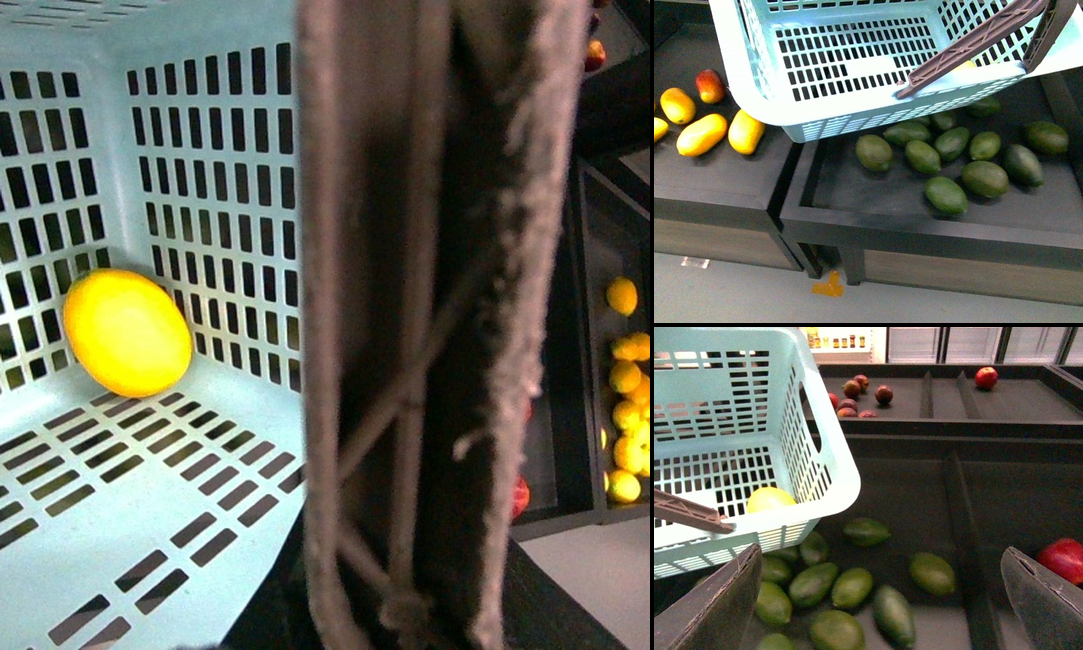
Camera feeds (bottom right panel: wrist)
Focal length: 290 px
### The distance from the gripper fingertips to the green fruits located at (854, 587) is what? No need to be exact.
~386 millimeters

